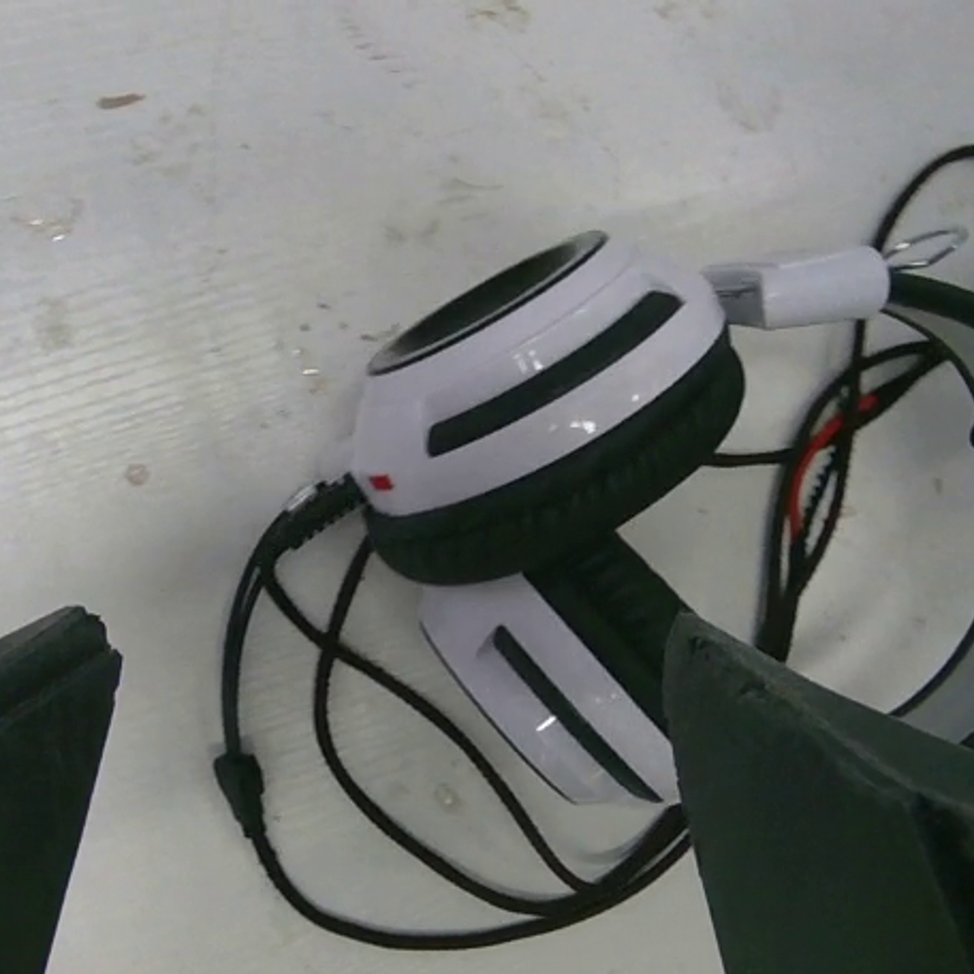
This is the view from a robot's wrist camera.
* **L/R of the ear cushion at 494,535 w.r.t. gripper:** right
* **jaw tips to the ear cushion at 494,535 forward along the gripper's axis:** 4.7 centimetres
